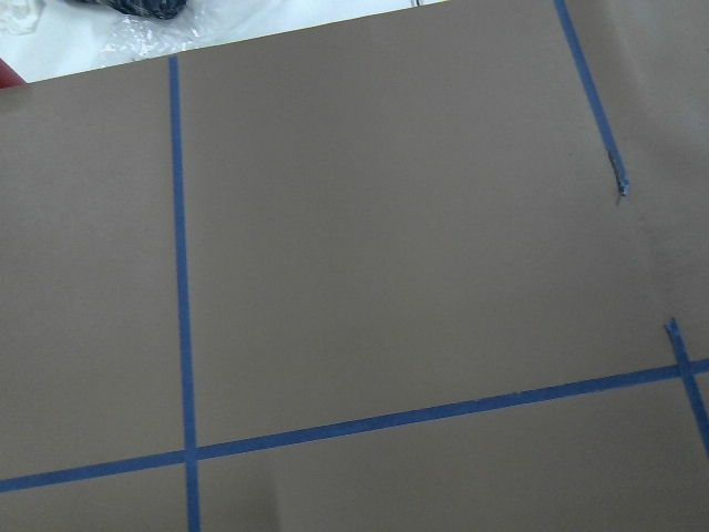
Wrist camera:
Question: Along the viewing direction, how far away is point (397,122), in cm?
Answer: About 50.3 cm.

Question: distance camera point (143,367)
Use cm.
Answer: I'd estimate 45.6 cm.

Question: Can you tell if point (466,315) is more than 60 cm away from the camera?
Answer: no

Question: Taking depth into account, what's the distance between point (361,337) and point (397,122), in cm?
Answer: approx 21.3 cm

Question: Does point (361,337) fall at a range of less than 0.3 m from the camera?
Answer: no

